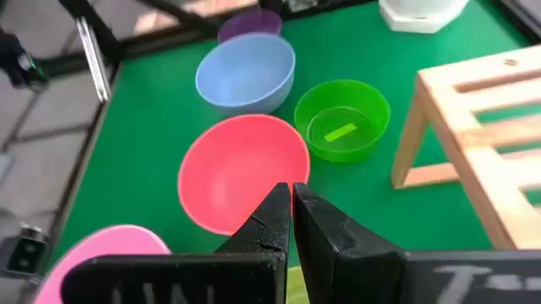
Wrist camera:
Q: Work out how far point <300, 66> is from the camera's viewpoint.
A: approx. 48.6 centimetres
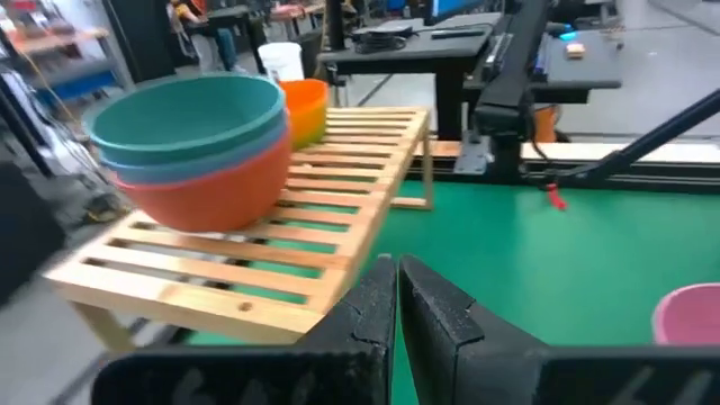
Q: Work out how far point <672, 213> is from the camera's viewpoint.
A: approx. 51.6 centimetres
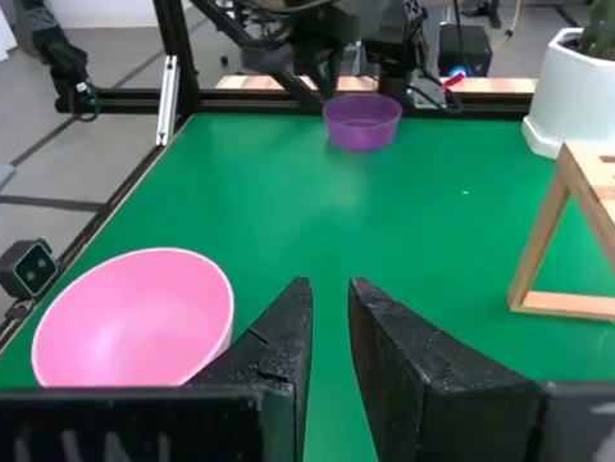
Q: Work out how far point <445, 149> is from the camera's viewpoint.
A: approx. 62.8 centimetres
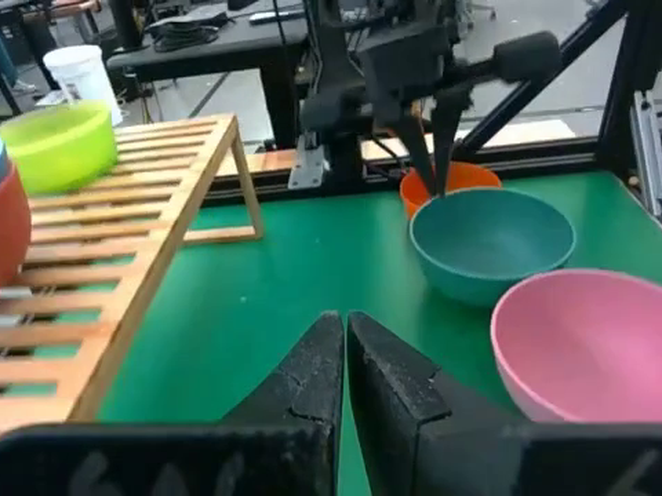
Q: Work out how far point <446, 148> is from the camera's viewpoint.
A: approx. 35.7 centimetres
